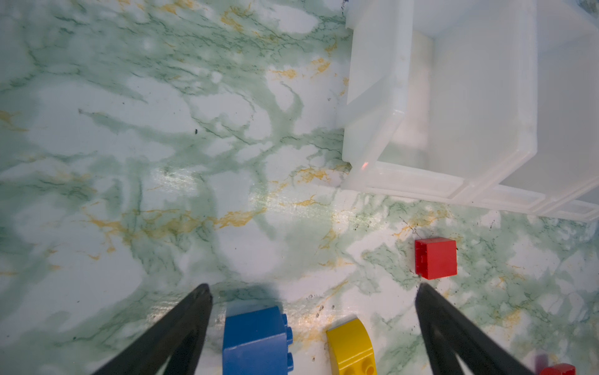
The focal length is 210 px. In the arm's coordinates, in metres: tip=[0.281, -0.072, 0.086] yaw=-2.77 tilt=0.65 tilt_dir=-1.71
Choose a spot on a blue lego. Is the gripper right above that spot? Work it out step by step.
Blue lego: pixel (259, 335)
Going straight down, the gripper lands at: (275, 251)
Error right in the picture ≈ -0.015 m
Error up in the picture ≈ -0.042 m
Picture right, in the arm's axes = (cos(yaw), sin(yaw)) = (cos(-2.77), sin(-2.77)) = (-0.932, -0.363)
Picture up, in the arm's axes = (-sin(yaw), cos(yaw)) = (0.363, -0.932)
Move = error right · picture right + error up · picture up = -0.015 · (-0.932, -0.363) + (-0.042) · (0.363, -0.932) = (-0.001, 0.045) m
New position = tip + move = (0.281, -0.072) + (-0.001, 0.045) = (0.280, -0.027) m
Distance to move = √((-0.001)² + 0.045²) = 0.045 m
Lined up (within 0.02 m)? 0.045 ≥ 0.02, so no
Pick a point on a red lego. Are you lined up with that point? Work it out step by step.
Red lego: pixel (435, 250)
Going straight down, the gripper lands at: (275, 251)
Error right in the picture ≈ 0.152 m
Error up in the picture ≈ -0.010 m
Picture right, in the arm's axes = (cos(yaw), sin(yaw)) = (cos(-2.77), sin(-2.77)) = (-0.932, -0.363)
Picture up, in the arm's axes = (-sin(yaw), cos(yaw)) = (0.363, -0.932)
Move = error right · picture right + error up · picture up = 0.152 · (-0.932, -0.363) + (-0.010) · (0.363, -0.932) = (-0.145, -0.046) m
New position = tip + move = (0.281, -0.072) + (-0.145, -0.046) = (0.136, -0.118) m
Distance to move = √((-0.145)² + (-0.046)²) = 0.152 m
Lined up (within 0.02 m)? 0.152 ≥ 0.02, so no
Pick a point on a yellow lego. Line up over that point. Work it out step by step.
Yellow lego: pixel (350, 345)
Going straight down, the gripper lands at: (275, 251)
Error right in the picture ≈ 0.059 m
Error up in the picture ≈ -0.072 m
Picture right, in the arm's axes = (cos(yaw), sin(yaw)) = (cos(-2.77), sin(-2.77)) = (-0.932, -0.363)
Picture up, in the arm's axes = (-sin(yaw), cos(yaw)) = (0.363, -0.932)
Move = error right · picture right + error up · picture up = 0.059 · (-0.932, -0.363) + (-0.072) · (0.363, -0.932) = (-0.081, 0.046) m
New position = tip + move = (0.281, -0.072) + (-0.081, 0.046) = (0.200, -0.026) m
Distance to move = √((-0.081)² + 0.046²) = 0.093 m
Lined up already (within 0.02 m)? 0.093 ≥ 0.02, so no
